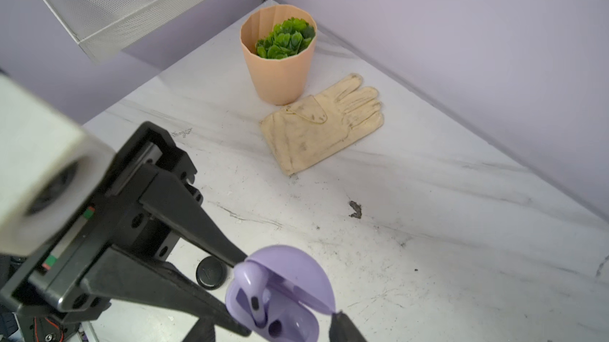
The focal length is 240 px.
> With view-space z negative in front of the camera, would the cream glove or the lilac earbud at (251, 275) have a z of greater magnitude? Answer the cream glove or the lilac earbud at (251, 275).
The cream glove.
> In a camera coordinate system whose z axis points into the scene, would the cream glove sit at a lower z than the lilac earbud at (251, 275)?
No.
